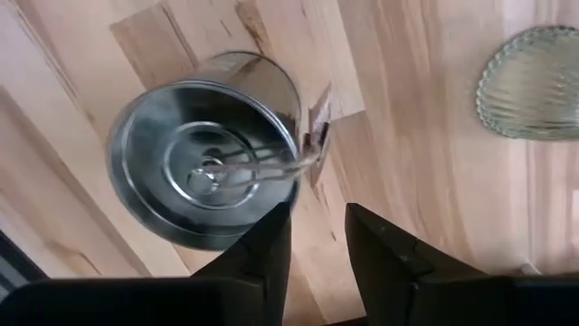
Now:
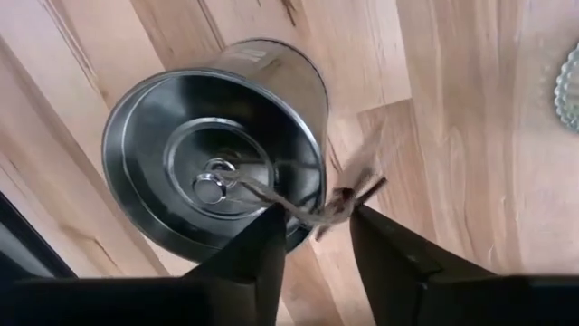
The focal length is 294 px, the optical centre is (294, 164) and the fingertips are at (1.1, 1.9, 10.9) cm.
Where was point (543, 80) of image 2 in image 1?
[467, 92]
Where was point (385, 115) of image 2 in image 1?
[344, 125]
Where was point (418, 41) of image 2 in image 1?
[366, 62]
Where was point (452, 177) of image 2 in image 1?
[404, 175]
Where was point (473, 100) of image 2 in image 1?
[414, 110]
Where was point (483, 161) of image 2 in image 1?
[428, 161]
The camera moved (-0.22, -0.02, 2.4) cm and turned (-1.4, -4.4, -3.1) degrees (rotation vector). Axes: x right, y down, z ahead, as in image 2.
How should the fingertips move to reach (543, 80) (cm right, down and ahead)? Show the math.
Match in image 1: (467, 92)
Lens distortion: small
Without the rotation = (467, 92) rotated by (1.4, 4.4, 3.1) degrees = (504, 91)
Disparity in x = 504 - 543 = -39 px
Pixels from centre = 504 - 294 = 210 px
Depth = (focal length × move right - pixels from centre × move ahead) / disparity = (294 × (-0.22) - 210 × 2.4) / (-39) = (-64.68 - 504) / (-39) = -568.68 / (-39) = 14.6 cm
Right of the camera = (x - centre x) × depth / focal length = (543 - 294) × 14.6 / 294 = 12.4 cm
Down from the camera = (y - centre y) × depth / focal length = (80 - 164) × 14.6 / 294 = -4.2 cm
Offset = (right, down, depth) - fingertips = (12.4, -4.2, 14.6) - (1.1, 1.9, 10.9) = (11.3, -6.1, 3.7) cm
Between the fingers? no
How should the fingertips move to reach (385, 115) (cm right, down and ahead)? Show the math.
Match in image 1: (344, 125)
Lens distortion: small
Without the rotation = (344, 125) rotated by (1.4, 4.4, 3.1) degrees = (370, 120)
Disparity in x = 370 - 385 = -15 px
Pixels from centre = 370 - 294 = 76 px
Depth = (focal length × move right - pixels from centre × move ahead) / disparity = (294 × (-0.22) - 76 × 2.4) / (-15) = (-64.68 - 182.4) / (-15) = -247.08 / (-15) = 16.5 cm
Right of the camera = (x - centre x) × depth / focal length = (385 - 294) × 16.5 / 294 = 5.1 cm
Down from the camera = (y - centre y) × depth / focal length = (115 - 164) × 16.5 / 294 = -2.8 cm
Offset = (right, down, depth) - fingertips = (5.1, -2.8, 16.5) - (1.1, 1.9, 10.9) = (4.0, -4.7, 5.6) cm
Between the fingers? no
